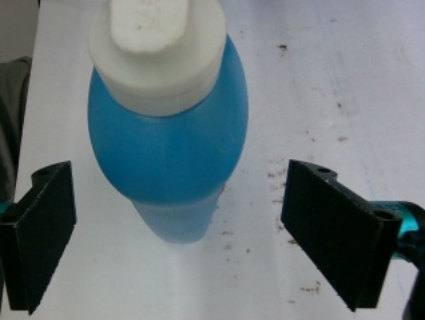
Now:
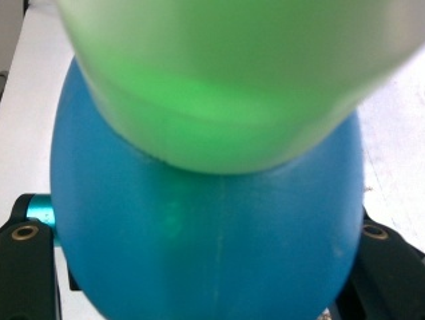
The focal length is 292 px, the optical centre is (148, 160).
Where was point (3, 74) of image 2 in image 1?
[24, 59]
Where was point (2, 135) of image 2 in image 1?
[33, 113]
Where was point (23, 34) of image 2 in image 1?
[40, 22]
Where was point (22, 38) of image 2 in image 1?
[39, 26]
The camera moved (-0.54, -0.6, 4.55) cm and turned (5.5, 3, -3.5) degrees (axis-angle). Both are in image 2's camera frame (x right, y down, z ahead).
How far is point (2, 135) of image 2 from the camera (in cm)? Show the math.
Match in image 1: (33, 113)
Lens distortion: small
Without the rotation = (33, 113) rotated by (-5.5, -3, 3.5) degrees = (19, 133)
Disparity in x = 19 − 2 = 17 px
Pixels from centre = 19 − 148 = -129 px
Depth = (focal length × move right − pixels from centre × move ahead) / disparity = (292 × (-0.54) − (-129) × 4.55) / 17 = (-157.68 − (-586.95)) / 17 = 429.27 / 17 = 25.3 cm
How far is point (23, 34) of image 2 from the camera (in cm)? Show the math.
Match in image 1: (40, 22)
Lens distortion: small
Without the rotation = (40, 22) rotated by (-5.5, -3, 3.5) degrees = (35, 46)
Disparity in x = 35 − 23 = 12 px
Pixels from centre = 35 − 148 = -113 px
Depth = (focal length × move right − pixels from centre × move ahead) / disparity = (292 × (-0.54) − (-113) × 4.55) / 12 = (-157.68 − (-514.15)) / 12 = 356.47 / 12 = 29.7 cm
